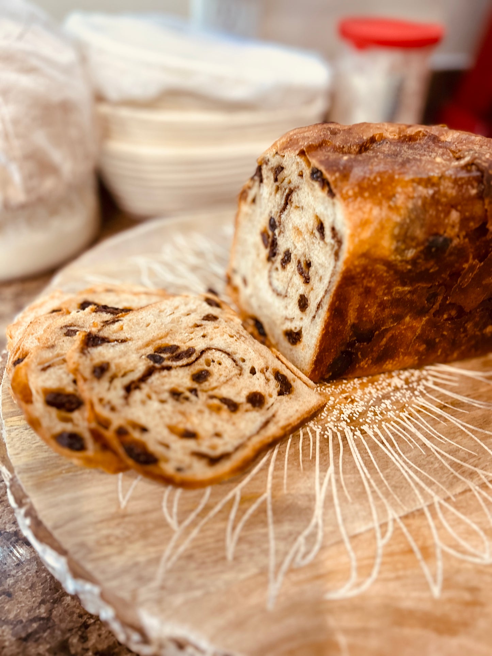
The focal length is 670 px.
Input: how far away is the round proofing basket at pixel (201, 125) from the camera in this shot
I need it in cm. Format: JSON
Output: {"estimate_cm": 66.4}
Input: Please report the distance between the lens and the stacked rattan banneton at pixel (189, 107). I need it in cm. Format: JSON
Output: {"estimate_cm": 66.8}
Input: How far is the glass jar with red lid at pixel (382, 69) from me, looking through this camera in cm? Format: JSON
Output: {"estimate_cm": 73.4}
Input: please estimate depth for the red plastic lid at pixel (390, 33)
I need it in cm. Format: JSON
Output: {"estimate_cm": 70.8}
Input: Tell me if the spot at pixel (167, 201) is beyond 200 cm from the camera. Format: JSON
Output: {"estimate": false}
